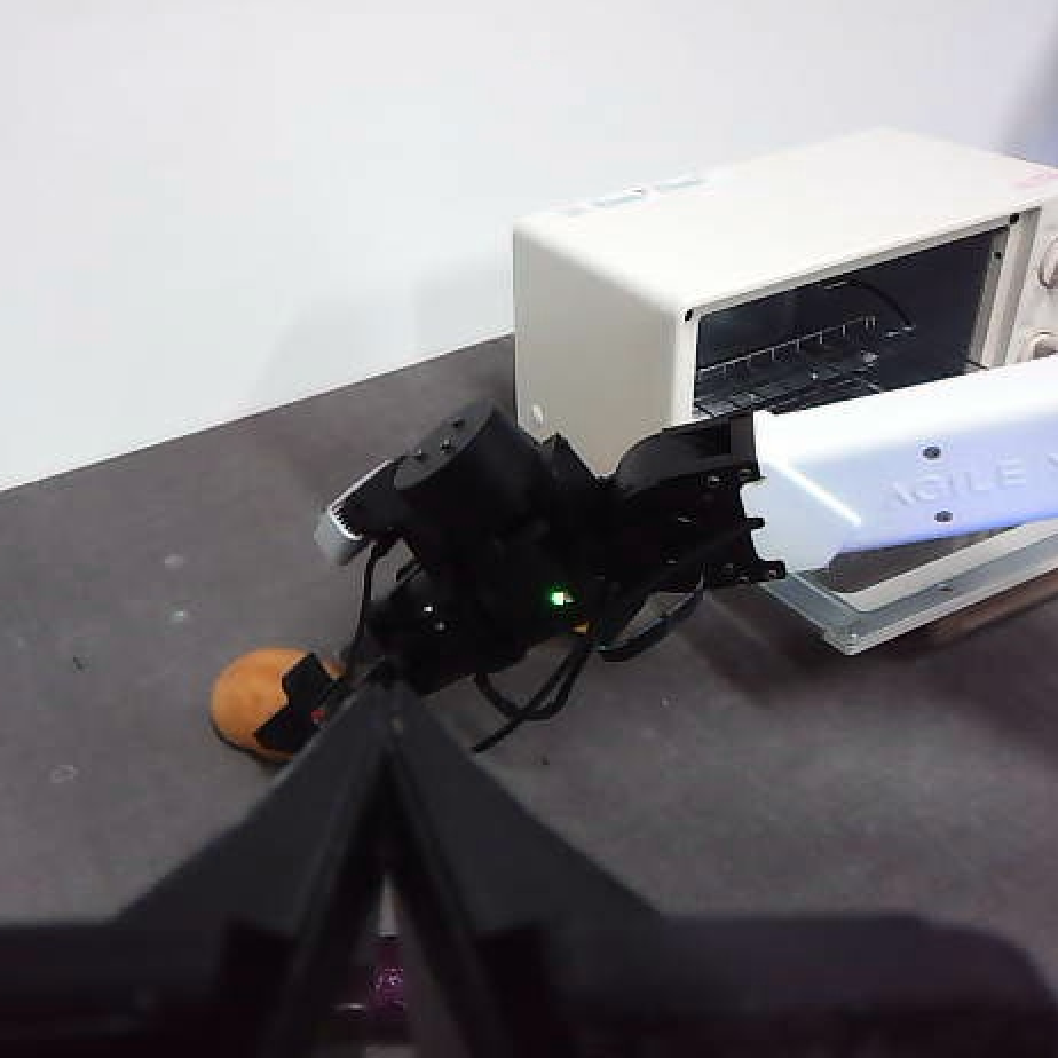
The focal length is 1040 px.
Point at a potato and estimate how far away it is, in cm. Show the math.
Position in the image: (255, 697)
Edge pixels: (246, 749), (262, 649)
Size in pixels = √((262 − 246)² + (749 − 649)²) = 101 px
Physical size ≈ 5.8 cm
Distance = focal length × physical size / size in pixels = 1040 × 5.8 / 101 = 59.7 cm
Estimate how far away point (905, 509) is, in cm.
40.5
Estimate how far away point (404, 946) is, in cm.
11.1
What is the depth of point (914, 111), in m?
1.200
